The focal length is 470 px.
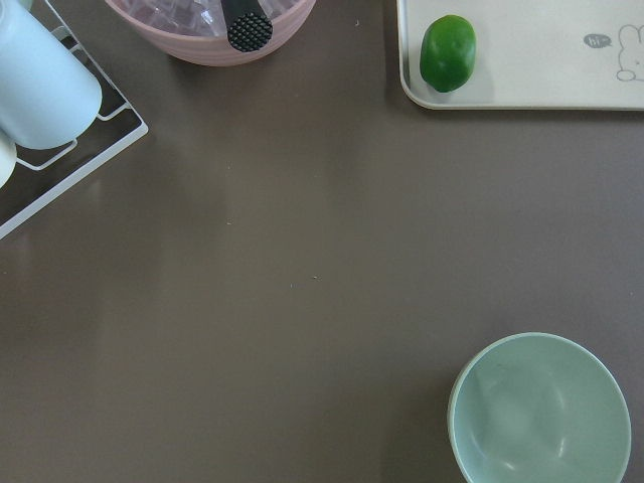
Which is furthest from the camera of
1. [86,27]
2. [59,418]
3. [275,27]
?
[86,27]

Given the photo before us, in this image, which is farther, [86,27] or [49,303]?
[86,27]

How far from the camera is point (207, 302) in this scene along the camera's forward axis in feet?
1.321

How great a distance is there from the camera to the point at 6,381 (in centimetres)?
38.4

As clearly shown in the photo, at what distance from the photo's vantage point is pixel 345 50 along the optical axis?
455 mm

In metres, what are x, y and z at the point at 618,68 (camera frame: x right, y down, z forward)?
(0.292, -0.173, 0.459)

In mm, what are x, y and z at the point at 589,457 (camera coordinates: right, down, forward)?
(207, 166, 362)

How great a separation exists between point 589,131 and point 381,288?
0.831 ft

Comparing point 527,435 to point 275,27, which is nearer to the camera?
point 275,27

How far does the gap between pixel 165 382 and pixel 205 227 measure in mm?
135

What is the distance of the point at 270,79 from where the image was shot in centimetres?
44.6

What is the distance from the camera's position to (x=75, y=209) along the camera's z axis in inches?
16.32

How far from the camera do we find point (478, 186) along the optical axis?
0.432 meters

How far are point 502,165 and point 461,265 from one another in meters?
0.104

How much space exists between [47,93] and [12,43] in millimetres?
36

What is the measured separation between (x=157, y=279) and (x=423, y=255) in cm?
23.4

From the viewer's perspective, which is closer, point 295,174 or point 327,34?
point 295,174

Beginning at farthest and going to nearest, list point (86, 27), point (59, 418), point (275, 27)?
point (86, 27) → point (59, 418) → point (275, 27)

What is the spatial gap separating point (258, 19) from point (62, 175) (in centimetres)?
22.9

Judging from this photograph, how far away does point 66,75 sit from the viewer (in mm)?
314

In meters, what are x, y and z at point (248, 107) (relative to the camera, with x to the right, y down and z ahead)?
(-0.070, -0.129, 0.440)

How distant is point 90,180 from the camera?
0.420 m

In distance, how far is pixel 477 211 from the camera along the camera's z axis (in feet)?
1.402
